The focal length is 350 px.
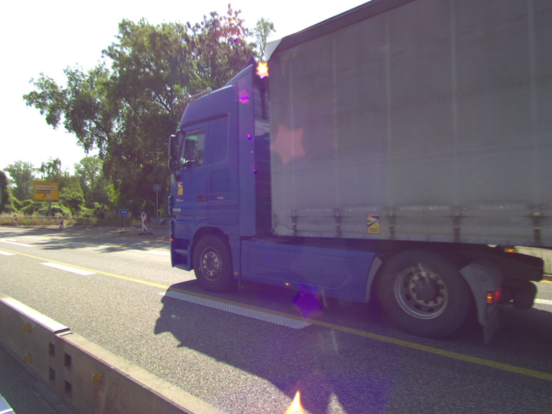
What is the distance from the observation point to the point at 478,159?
3713mm

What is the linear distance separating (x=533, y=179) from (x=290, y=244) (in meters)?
2.90

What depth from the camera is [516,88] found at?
11.6ft

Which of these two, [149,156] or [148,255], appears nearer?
[148,255]

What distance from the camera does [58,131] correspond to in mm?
34322

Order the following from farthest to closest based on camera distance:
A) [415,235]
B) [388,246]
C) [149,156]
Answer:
[149,156] → [388,246] → [415,235]

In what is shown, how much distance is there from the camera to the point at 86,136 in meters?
35.8

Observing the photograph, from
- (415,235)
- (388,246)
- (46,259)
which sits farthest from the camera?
(46,259)

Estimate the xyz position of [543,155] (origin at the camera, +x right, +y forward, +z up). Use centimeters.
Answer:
(248, 342, 46)

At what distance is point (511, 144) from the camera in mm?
3545

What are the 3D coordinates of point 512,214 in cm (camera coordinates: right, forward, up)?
(229, 355, -7)

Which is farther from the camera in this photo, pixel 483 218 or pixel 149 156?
pixel 149 156

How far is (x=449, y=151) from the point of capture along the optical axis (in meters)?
3.90

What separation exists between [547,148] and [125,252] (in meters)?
12.4

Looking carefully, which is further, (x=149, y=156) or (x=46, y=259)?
(x=149, y=156)

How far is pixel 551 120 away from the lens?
11.1 ft

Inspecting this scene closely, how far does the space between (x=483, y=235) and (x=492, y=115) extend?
1168mm

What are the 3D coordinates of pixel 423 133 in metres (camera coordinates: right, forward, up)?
(1.63, 4.01, 0.79)

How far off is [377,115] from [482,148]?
116 centimetres

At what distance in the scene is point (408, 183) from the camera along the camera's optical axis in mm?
4123

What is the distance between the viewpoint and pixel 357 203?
550cm

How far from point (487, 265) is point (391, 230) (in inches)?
39.2

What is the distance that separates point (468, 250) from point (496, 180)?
1187mm
